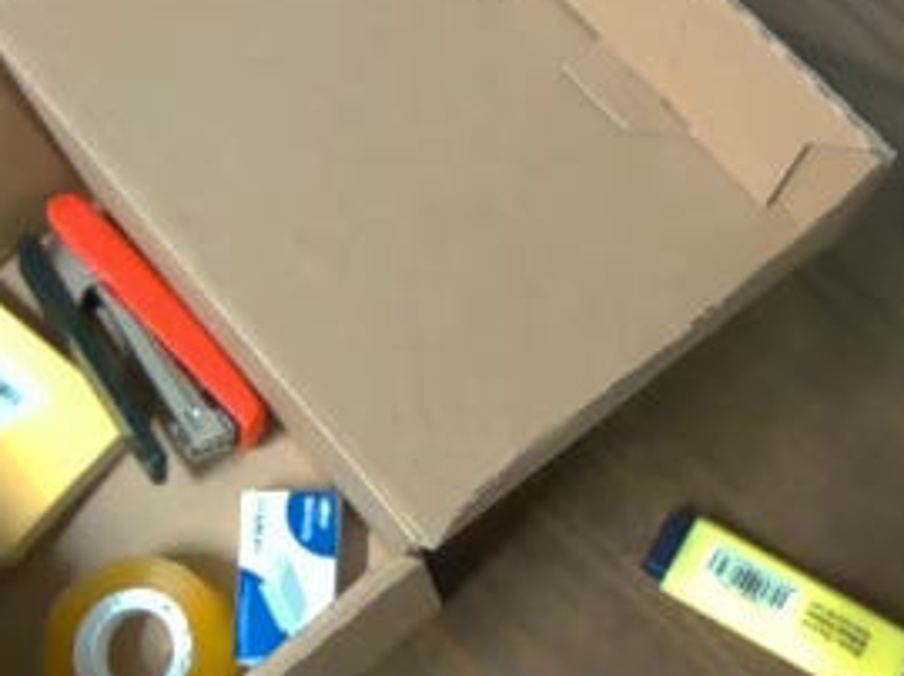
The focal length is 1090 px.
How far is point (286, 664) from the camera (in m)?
0.24
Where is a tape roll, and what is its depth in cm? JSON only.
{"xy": [138, 590], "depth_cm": 32.3}
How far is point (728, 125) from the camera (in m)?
0.28
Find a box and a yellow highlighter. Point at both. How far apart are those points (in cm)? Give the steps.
Box: pixel (467, 155), depth ~ 27.9 cm
Yellow highlighter: pixel (711, 570), depth ~ 32.8 cm
Offset in the image plane ~ 13.3 cm
Depth offset = 32.8 - 27.9 = 4.9 cm
Straight-line distance = sqrt(offset in the image plane**2 + depth offset**2) = sqrt(13.3**2 + 4.9**2) = 14.2 cm
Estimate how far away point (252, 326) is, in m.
0.26
